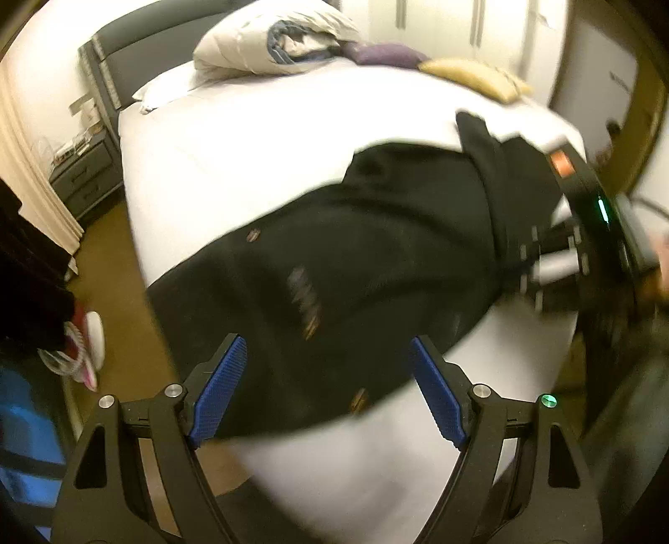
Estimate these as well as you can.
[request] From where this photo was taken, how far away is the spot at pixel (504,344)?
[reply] about 23.5 cm
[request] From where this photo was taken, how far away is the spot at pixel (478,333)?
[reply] about 24.3 cm
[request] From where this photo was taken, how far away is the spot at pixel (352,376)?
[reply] about 20.0 cm
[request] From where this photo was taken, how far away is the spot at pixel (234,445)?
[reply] about 17.9 cm
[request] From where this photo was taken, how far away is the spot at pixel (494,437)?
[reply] about 5.2 cm
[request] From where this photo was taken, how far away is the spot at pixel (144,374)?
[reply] about 78.4 cm
